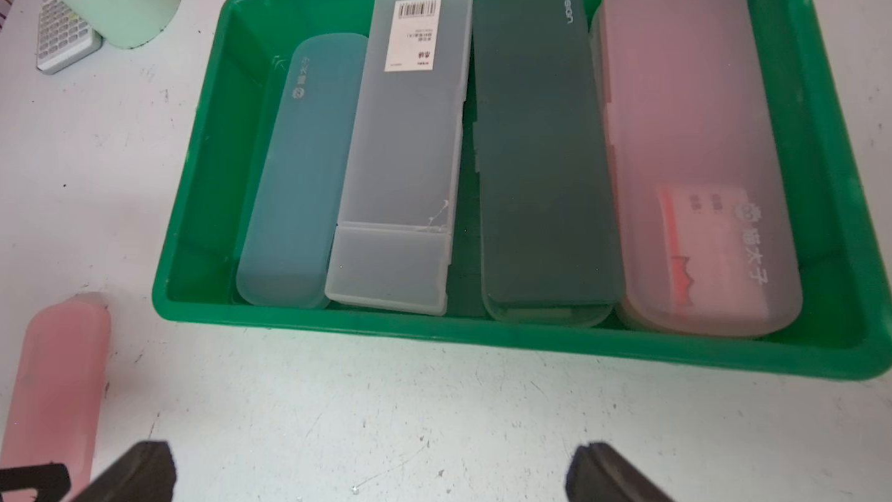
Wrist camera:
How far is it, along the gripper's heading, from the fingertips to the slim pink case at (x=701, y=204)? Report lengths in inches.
5.6 in
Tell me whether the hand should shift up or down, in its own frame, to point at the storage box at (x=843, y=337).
down
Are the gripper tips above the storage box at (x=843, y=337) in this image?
no
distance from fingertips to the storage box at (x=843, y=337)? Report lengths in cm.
21.7 cm
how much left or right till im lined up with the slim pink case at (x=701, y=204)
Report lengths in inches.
right by 6.5 in
